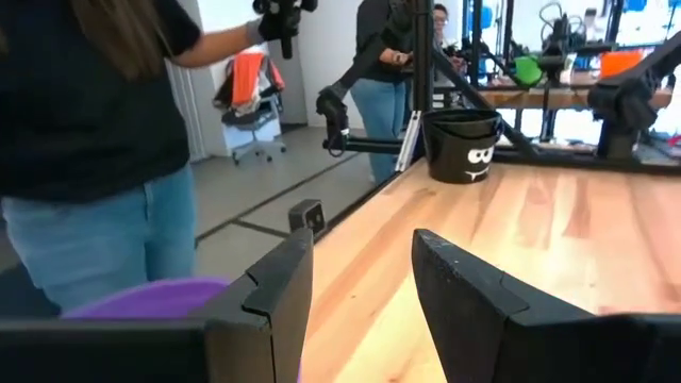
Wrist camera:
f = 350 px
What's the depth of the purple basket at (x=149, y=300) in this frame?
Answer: Depth: 21.4 cm.
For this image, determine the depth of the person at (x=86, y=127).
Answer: Approximately 63.7 cm.
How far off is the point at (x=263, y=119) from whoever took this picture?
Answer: The camera is 429.1 cm from the point at (x=263, y=119).
